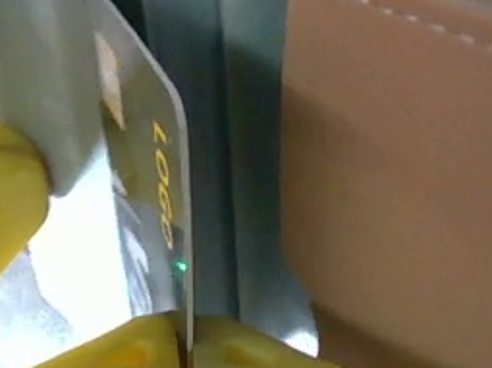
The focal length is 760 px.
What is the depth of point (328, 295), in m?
0.104
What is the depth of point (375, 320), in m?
0.099
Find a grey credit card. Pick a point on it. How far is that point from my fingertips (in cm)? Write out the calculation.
Where the fingertips would meet: pixel (190, 355), depth ≈ 9.4 cm
Grey credit card: pixel (141, 108), depth ≈ 9.9 cm
Ahead = object depth - fingertip depth = 9.9 - 9.4 = 0.5 cm
Right of the fingertips ≈ -0.6 cm
Down from the fingertips ≈ -3.1 cm
Straight-line distance = sqrt(ahead^2 + right^2 + down^2) = sqrt(0.5^2 + (-0.6)^2 + (-3.1)^2) = 3.2 cm
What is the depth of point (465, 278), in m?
0.084
